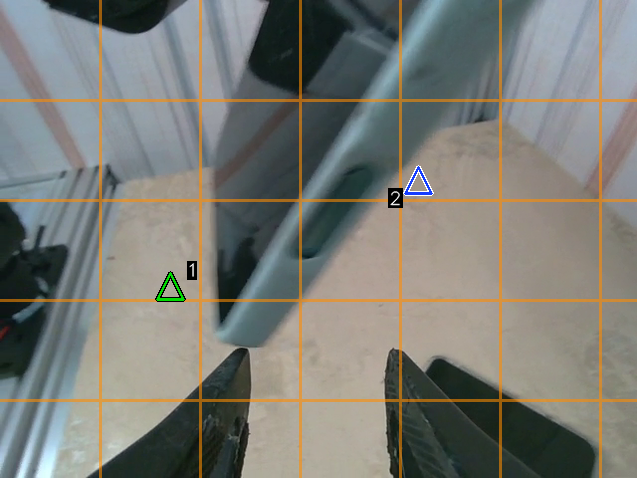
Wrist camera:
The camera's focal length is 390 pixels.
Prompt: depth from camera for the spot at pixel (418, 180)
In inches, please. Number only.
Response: 24.6

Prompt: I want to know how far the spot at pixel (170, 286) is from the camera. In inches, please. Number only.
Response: 19.5

